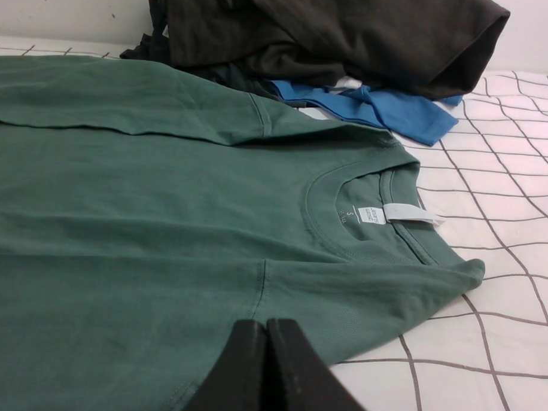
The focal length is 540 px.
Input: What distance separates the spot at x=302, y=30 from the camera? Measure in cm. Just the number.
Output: 56.1
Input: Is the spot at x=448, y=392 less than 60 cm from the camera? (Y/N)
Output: Y.
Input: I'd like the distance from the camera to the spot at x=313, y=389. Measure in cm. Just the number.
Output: 8.5
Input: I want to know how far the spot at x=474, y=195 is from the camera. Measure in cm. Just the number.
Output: 46.1
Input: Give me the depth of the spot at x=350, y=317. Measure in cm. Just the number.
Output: 32.5
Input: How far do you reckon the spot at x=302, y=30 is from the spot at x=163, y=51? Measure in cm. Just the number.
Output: 16.9
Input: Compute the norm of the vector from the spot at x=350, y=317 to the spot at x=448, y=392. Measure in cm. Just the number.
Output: 6.6
